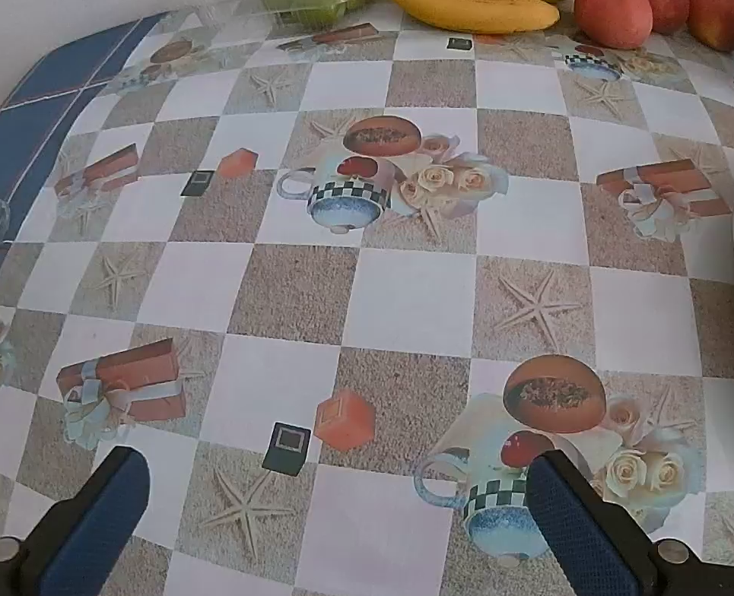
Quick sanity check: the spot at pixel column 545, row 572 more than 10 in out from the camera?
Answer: No
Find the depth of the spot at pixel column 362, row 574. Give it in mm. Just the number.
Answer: 187
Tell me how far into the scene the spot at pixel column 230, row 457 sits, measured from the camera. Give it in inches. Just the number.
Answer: 8.8
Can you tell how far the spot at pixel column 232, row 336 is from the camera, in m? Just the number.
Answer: 0.256
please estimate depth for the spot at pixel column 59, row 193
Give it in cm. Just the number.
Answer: 34.9
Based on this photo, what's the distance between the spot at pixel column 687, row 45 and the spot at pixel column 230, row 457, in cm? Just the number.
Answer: 54.3
